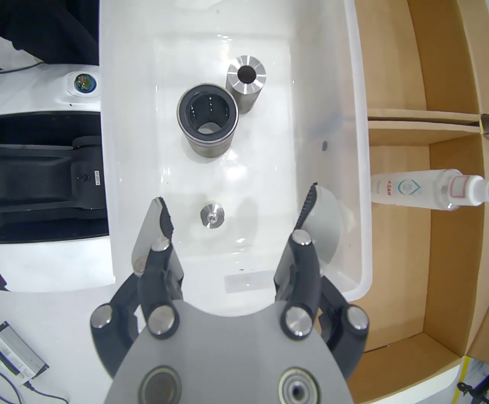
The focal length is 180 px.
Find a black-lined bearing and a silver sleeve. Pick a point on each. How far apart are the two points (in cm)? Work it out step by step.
Black-lined bearing: pixel (207, 120), depth: about 21.1 cm
Silver sleeve: pixel (245, 81), depth: about 17.5 cm
Offset across the image: about 5.0 cm
Depth offset = 21.1 - 17.5 = 3.6 cm
Total distance = sqrt(offset across the image^2 + depth offset^2) = sqrt(5.0^2 + 3.6^2) = 6.2 cm
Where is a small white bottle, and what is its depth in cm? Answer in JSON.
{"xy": [423, 188], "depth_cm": 16.6}
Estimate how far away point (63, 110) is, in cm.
39.6
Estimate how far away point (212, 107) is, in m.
0.175
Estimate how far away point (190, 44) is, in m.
0.210
